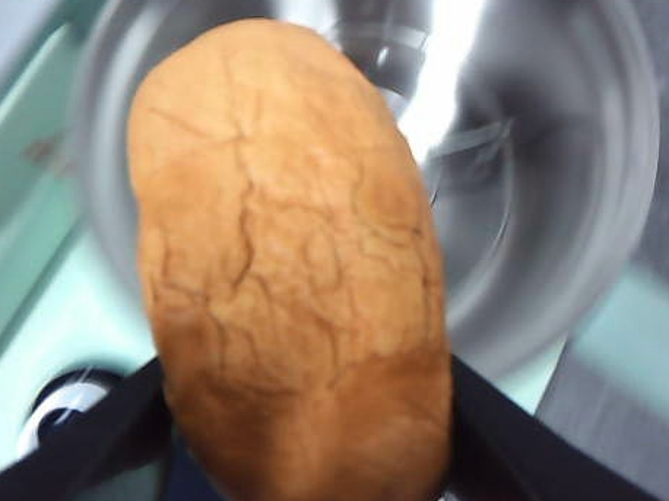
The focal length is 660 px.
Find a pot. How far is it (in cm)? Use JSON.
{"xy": [523, 154], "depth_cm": 20.6}
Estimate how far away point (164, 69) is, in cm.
11.6
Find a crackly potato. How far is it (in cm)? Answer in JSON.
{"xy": [295, 288], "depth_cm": 9.4}
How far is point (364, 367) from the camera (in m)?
0.092
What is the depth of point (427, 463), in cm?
9.5
